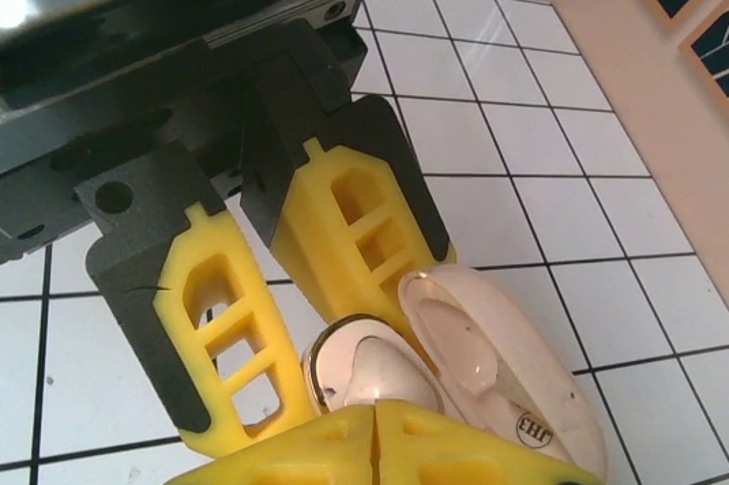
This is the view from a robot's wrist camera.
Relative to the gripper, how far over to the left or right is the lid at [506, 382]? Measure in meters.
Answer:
right 0.024 metres
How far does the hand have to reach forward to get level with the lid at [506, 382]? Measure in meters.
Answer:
0.007 metres
